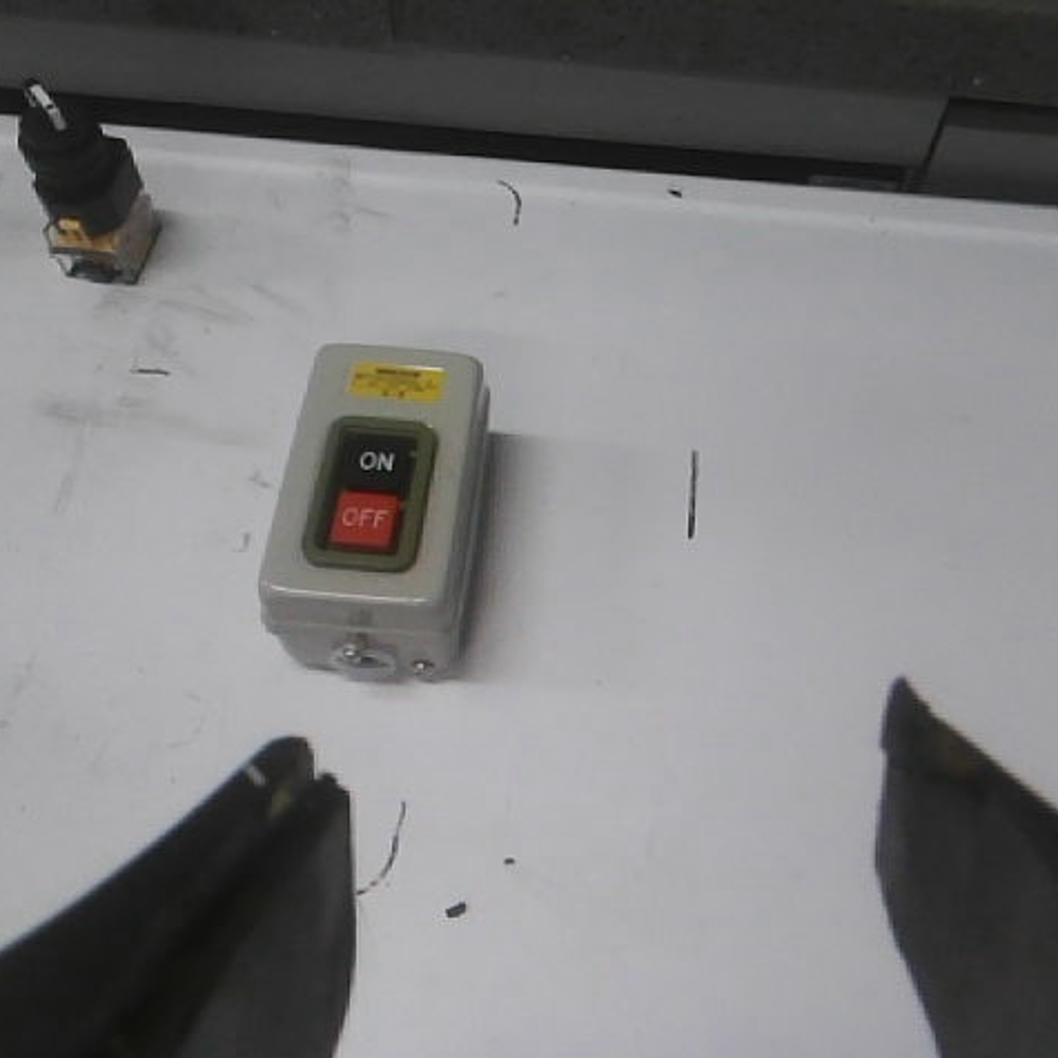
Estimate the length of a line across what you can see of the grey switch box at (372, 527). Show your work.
True size ≈ 10.5 cm
Opposite edges: (351, 675), (399, 351)
Size in pixels = √((399 - 351)² + (675 - 351)²) = 328 px
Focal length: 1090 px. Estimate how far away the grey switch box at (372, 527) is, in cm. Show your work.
Distance from the camera = focal length × true size / size in pixels = 1090 × 10.5 / 328 = 34.9 cm
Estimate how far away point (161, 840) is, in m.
0.091
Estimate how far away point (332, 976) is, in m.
0.111
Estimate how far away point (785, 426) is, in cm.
41.1
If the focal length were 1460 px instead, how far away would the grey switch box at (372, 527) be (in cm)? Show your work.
Distance from the camera = focal length × true size / size in pixels = 1460 × 10.5 / 328 = 46.7 cm
